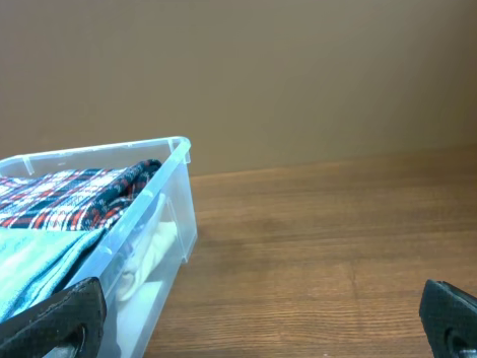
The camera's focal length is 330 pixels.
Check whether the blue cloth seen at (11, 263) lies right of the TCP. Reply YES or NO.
NO

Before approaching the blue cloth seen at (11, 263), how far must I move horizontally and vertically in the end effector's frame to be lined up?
Left 18.2 cm; down 8.0 cm

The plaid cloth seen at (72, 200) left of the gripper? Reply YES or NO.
YES

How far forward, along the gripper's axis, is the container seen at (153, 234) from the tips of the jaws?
18.8 cm

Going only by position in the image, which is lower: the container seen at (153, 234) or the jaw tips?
The jaw tips

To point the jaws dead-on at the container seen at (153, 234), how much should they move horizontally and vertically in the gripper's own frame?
Left 11.3 cm; down 11.1 cm

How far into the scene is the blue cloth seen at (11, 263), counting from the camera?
22.8 cm

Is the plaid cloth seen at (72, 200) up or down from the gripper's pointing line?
Down

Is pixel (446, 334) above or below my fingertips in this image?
Below

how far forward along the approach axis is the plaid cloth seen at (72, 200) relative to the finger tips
20.7 cm

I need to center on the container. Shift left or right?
Left

